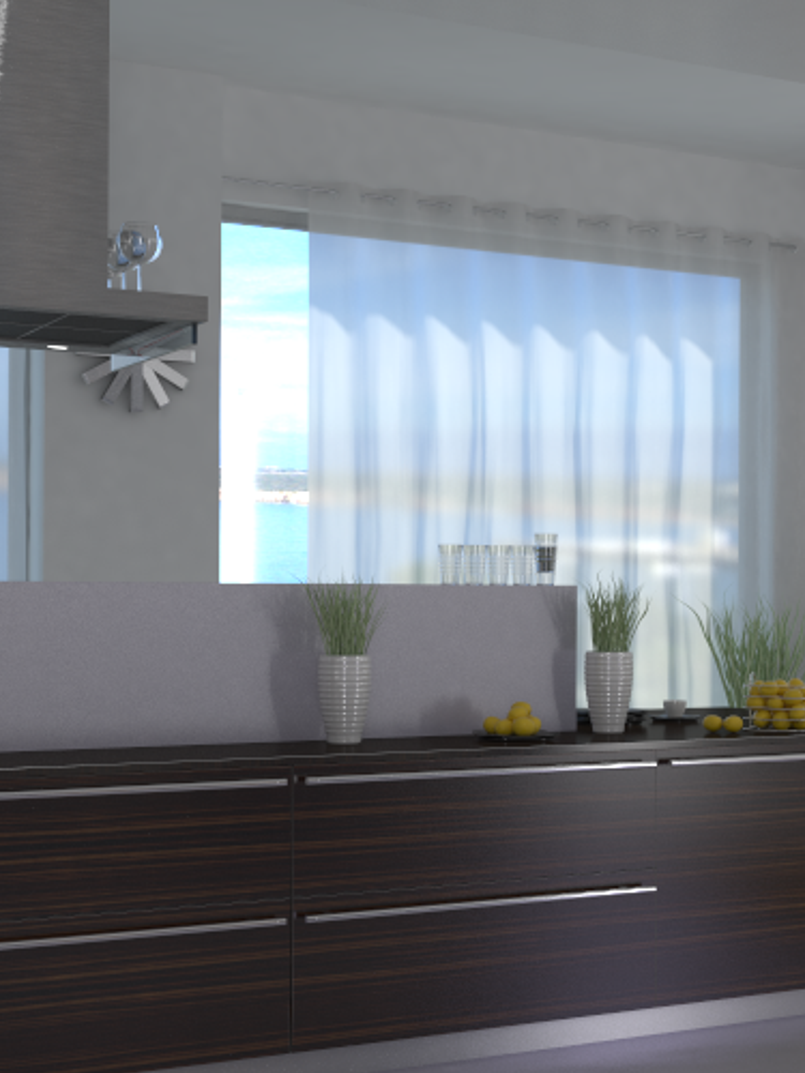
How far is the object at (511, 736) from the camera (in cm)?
550.6
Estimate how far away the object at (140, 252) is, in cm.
542.5
